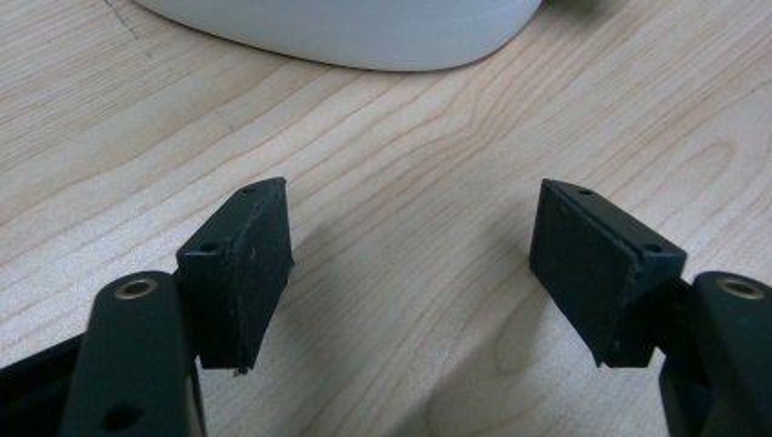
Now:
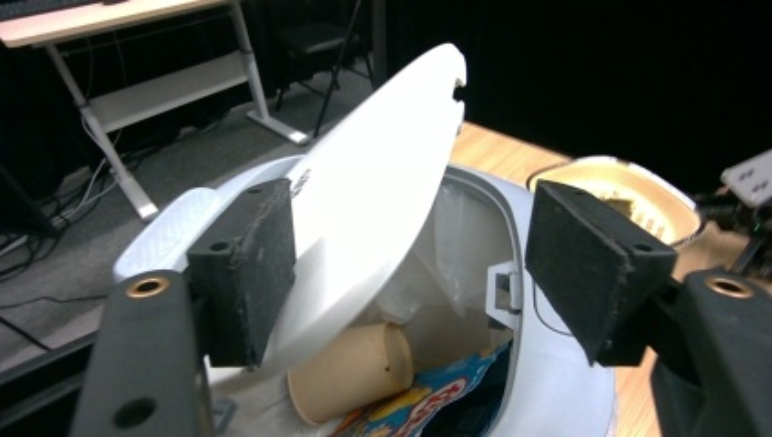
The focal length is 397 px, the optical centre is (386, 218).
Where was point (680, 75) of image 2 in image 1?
out of view
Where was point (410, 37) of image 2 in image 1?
out of view
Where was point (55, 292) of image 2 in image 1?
out of view
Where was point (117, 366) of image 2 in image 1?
on the gripper
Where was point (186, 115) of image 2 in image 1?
out of view
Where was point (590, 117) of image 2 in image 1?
out of view
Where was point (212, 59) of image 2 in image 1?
out of view
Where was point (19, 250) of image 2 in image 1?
out of view
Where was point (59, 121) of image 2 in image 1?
out of view
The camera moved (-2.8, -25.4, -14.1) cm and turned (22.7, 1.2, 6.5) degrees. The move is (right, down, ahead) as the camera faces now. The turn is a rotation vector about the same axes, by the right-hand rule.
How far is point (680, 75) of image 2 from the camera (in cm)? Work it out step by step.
In image 1: out of view, so can't triangulate
Depth by eye ≈ 67.5 cm
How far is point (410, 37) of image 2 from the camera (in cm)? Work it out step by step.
In image 1: out of view, so can't triangulate
Depth by eye ≈ 119.2 cm
